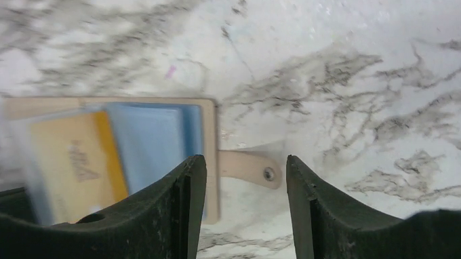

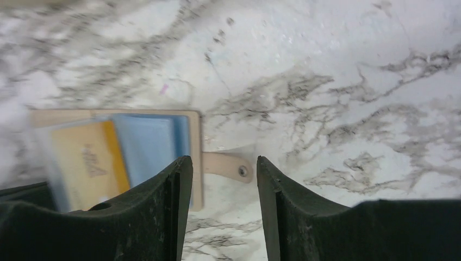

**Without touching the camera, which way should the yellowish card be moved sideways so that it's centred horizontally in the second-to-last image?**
Right

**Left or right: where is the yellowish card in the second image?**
Left

